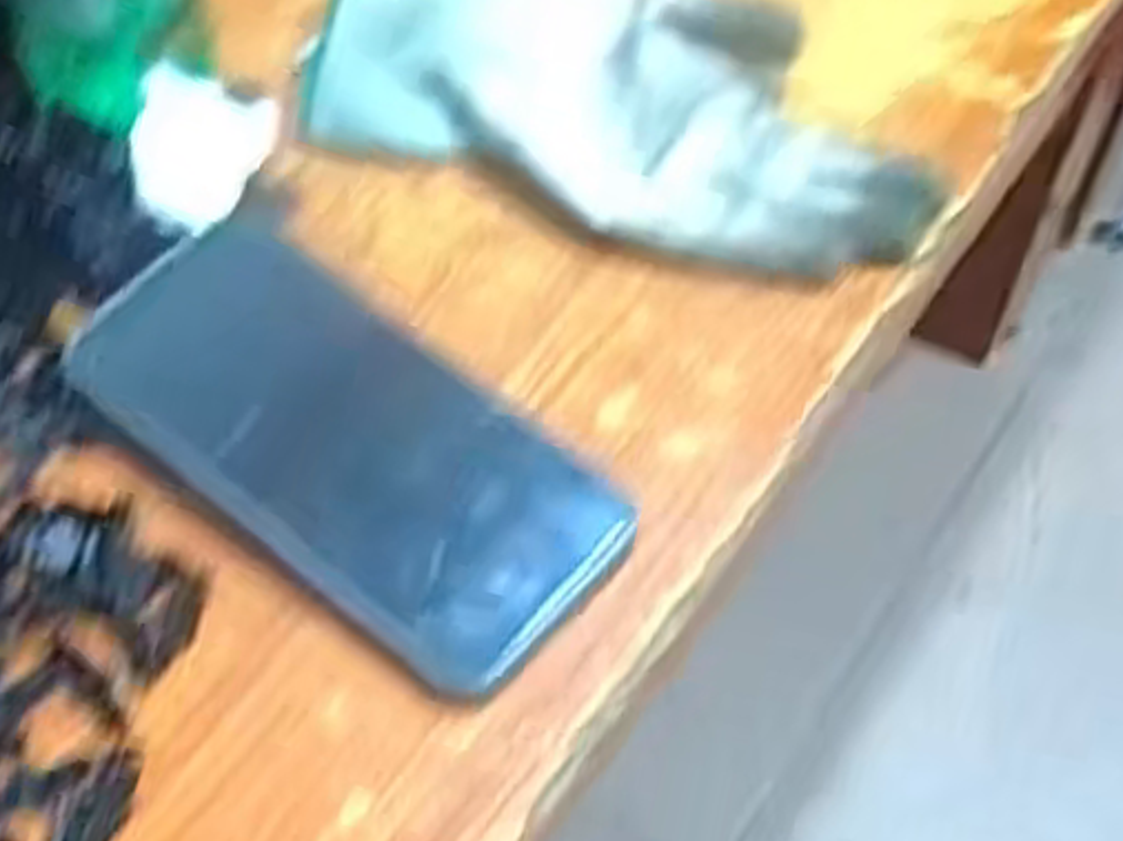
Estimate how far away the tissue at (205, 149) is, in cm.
47.8
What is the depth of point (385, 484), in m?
0.434
